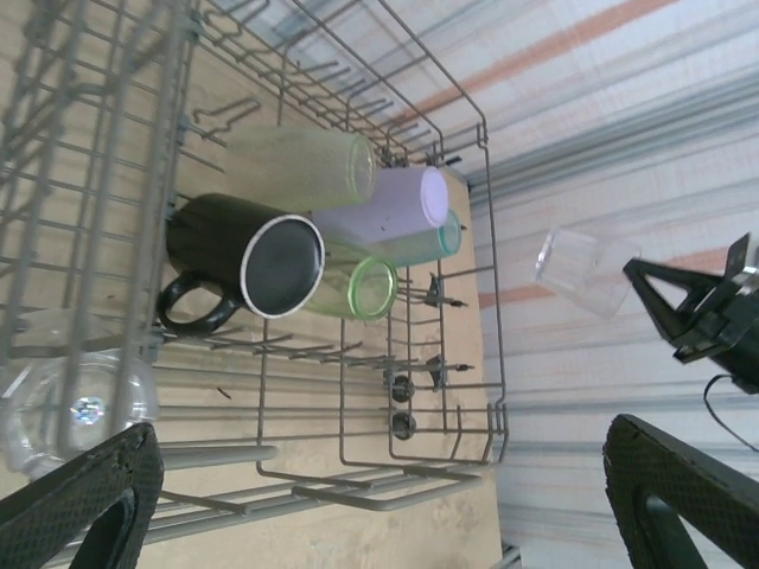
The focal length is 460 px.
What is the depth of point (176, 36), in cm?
16.4
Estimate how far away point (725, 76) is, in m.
0.724
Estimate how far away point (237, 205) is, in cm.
34.6
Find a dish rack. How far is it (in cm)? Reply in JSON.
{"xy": [116, 121], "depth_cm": 18.1}
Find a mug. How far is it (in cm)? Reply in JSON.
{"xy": [254, 254], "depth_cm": 32.1}
